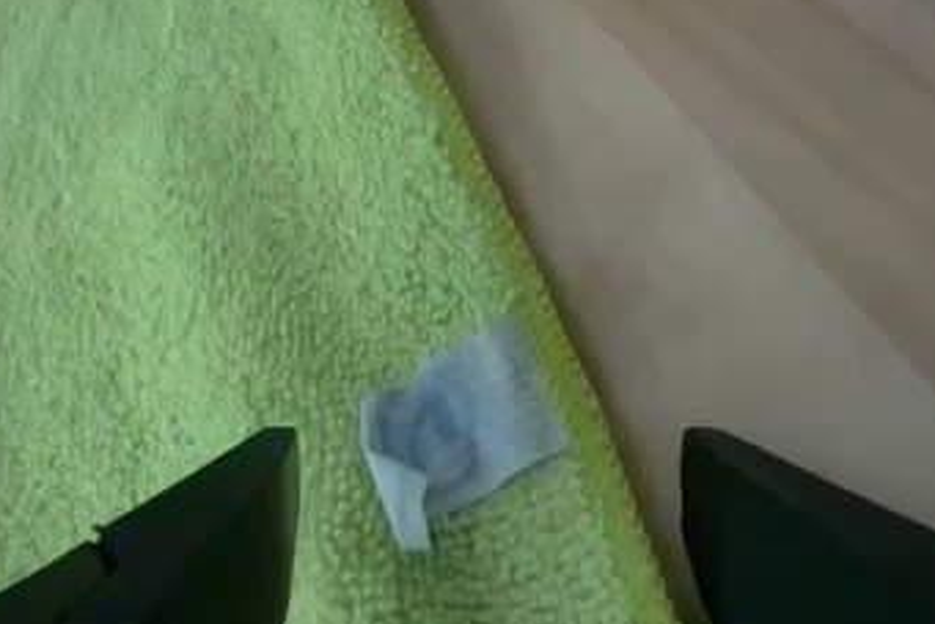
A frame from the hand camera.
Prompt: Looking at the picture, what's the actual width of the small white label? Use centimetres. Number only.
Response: 2.7

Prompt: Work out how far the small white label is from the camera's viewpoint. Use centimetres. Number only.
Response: 12.1

